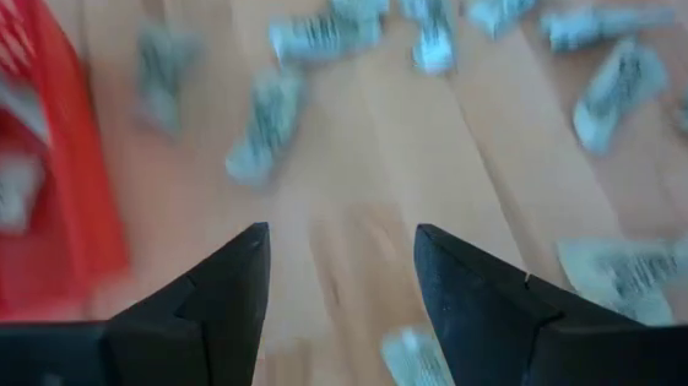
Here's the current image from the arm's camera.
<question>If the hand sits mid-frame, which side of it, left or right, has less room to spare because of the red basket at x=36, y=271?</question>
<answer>left</answer>
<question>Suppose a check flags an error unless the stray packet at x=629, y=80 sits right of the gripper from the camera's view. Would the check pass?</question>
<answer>yes</answer>
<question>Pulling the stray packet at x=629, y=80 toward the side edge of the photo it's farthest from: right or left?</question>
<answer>left</answer>
